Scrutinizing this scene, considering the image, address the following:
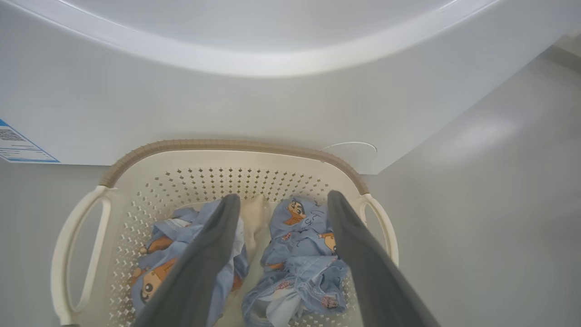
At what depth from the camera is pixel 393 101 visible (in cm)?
24.1

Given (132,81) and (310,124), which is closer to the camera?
(132,81)

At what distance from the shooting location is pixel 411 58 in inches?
7.59

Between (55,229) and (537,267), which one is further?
(537,267)

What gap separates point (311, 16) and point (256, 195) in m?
0.251

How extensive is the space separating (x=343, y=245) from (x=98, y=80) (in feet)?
0.773

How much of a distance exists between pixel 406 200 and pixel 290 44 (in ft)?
1.307

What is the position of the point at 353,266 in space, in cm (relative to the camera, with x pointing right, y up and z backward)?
(2.1, -3.1, -7.5)

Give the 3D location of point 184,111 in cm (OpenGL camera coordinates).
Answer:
(-10.9, 6.6, -22.8)

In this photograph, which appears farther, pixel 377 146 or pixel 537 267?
pixel 537 267

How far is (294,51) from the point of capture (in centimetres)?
19.4

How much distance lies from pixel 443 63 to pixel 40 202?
527 mm

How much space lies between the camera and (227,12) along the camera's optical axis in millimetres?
164

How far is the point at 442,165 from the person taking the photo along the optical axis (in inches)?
20.98

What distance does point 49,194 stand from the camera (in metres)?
0.309

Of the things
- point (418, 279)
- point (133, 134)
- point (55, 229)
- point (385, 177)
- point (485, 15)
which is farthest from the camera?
point (385, 177)

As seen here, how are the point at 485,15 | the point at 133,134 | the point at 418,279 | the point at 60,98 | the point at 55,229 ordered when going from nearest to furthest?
the point at 485,15
the point at 60,98
the point at 133,134
the point at 55,229
the point at 418,279

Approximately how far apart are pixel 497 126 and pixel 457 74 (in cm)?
66.4

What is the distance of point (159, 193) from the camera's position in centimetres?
27.6

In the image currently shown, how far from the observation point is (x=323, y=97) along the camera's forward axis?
0.227 m

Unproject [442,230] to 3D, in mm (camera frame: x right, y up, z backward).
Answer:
(311, -113, -454)

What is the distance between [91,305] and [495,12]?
0.402 m

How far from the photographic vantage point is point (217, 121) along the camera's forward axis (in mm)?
247
